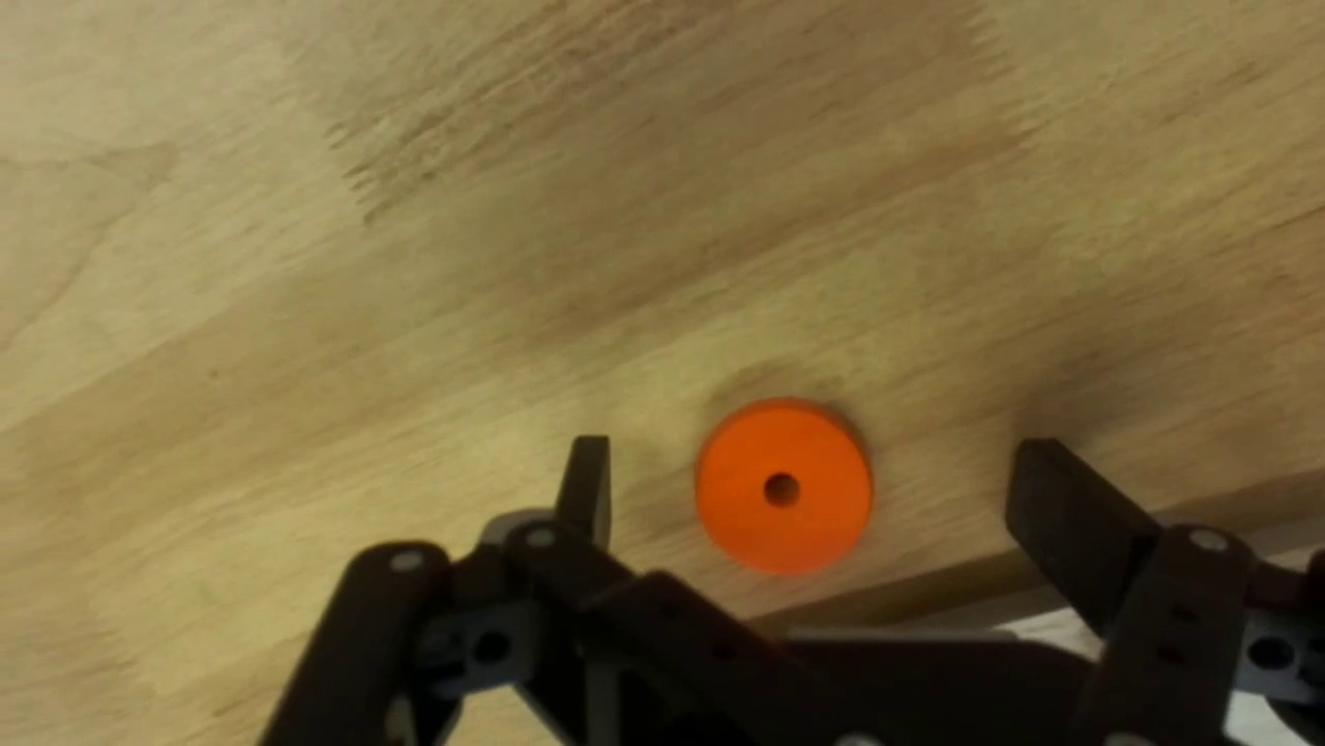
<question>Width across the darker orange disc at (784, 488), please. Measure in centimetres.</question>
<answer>Something like 3.6 cm.</answer>
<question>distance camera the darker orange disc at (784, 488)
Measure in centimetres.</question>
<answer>The depth is 16.3 cm.</answer>
